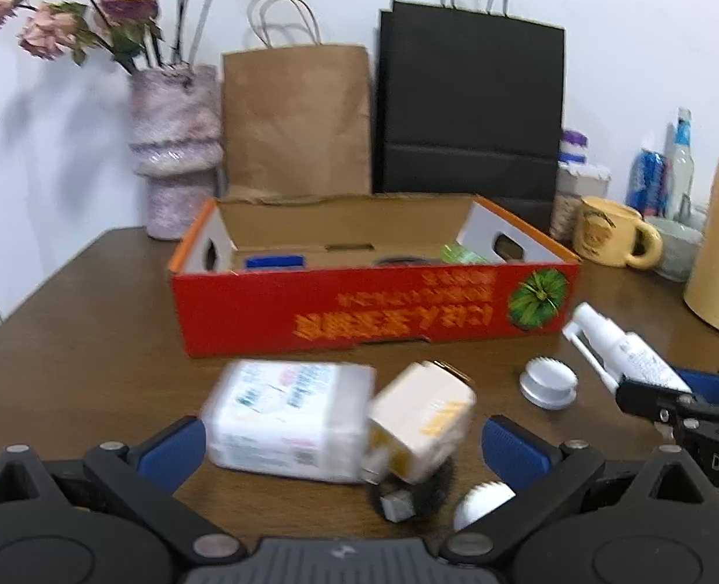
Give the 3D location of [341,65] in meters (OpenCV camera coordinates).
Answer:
(-0.023, -0.313, 0.542)

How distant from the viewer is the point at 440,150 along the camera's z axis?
0.549 m

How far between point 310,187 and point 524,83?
33.4 centimetres

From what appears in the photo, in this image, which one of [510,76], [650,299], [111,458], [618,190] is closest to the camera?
[111,458]

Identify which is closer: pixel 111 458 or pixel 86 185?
pixel 111 458

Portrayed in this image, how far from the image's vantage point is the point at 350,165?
58.7cm

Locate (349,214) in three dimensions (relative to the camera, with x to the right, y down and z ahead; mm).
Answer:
(-12, -94, 520)

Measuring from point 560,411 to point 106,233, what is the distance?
663 mm

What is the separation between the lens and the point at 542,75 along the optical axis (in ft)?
1.671

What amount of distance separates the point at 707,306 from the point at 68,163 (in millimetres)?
964

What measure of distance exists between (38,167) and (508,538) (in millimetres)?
842

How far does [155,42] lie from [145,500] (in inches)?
22.08

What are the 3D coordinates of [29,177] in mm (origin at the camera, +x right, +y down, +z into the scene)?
(-591, -216, 598)

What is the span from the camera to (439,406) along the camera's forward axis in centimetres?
18.8

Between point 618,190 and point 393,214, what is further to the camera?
point 618,190

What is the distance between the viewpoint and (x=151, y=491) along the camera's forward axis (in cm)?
7.0

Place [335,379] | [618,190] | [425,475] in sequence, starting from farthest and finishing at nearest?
[618,190]
[335,379]
[425,475]

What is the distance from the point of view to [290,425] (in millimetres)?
198

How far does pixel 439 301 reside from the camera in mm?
328

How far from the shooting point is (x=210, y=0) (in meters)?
0.522

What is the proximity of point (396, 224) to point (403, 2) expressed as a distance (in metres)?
0.299

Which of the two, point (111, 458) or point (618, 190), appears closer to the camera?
point (111, 458)

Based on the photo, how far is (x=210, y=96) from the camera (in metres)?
0.514
